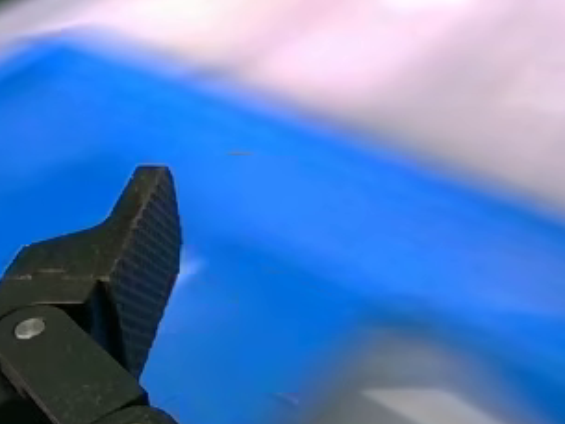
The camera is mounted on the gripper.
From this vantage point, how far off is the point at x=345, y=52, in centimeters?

It's about 56.9 centimeters away.

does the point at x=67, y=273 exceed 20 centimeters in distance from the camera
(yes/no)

No

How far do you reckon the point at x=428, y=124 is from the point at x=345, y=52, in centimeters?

roughly 10.7 centimeters

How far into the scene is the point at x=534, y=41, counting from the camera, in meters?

Its depth is about 0.529 meters.

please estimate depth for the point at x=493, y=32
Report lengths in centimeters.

The camera is 54.5 centimeters from the point at x=493, y=32.

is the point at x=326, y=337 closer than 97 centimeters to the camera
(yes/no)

Yes

